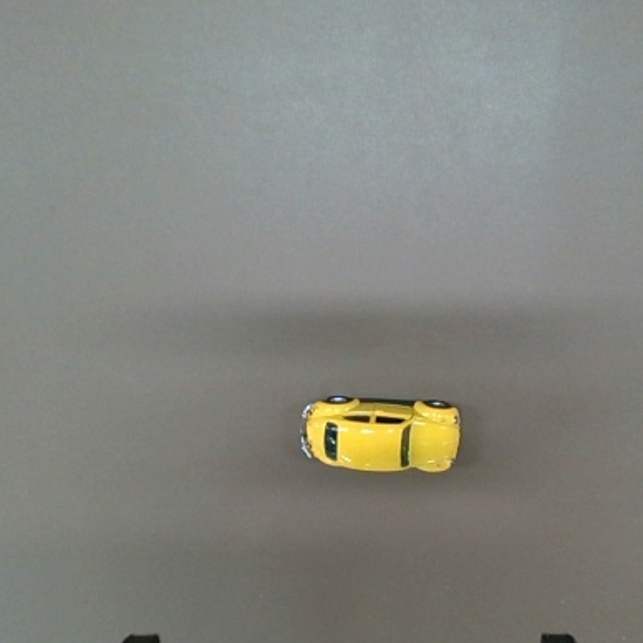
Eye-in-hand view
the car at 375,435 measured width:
4.9 centimeters.
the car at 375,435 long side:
10.7 centimeters.
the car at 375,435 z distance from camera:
42.0 centimeters.
